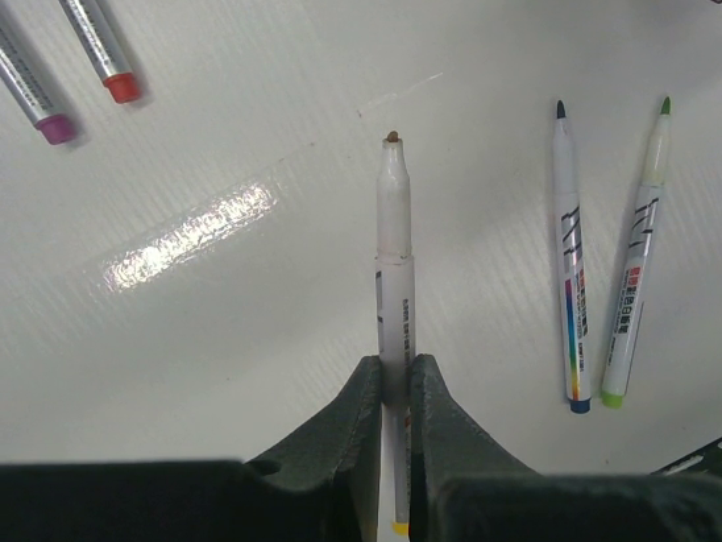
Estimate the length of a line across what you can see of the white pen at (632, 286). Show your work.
Physical size ≈ 13.3 cm
Opposite edges: (608, 406), (670, 103)
Size in the image = √((670 − 608)² + (406 − 103)²) = 309 px
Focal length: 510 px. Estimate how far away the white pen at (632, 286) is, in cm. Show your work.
Depth = focal length × physical size ÷ size in the image = 510 × 13.3 ÷ 309 = 22.0 cm
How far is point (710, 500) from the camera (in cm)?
3.4
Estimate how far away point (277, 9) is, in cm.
18.4
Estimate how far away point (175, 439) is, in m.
0.22
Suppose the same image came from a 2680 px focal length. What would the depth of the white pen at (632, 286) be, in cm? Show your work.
Depth = focal length × physical size ÷ size in the image = 2680 × 13.3 ÷ 309 = 115.4 cm
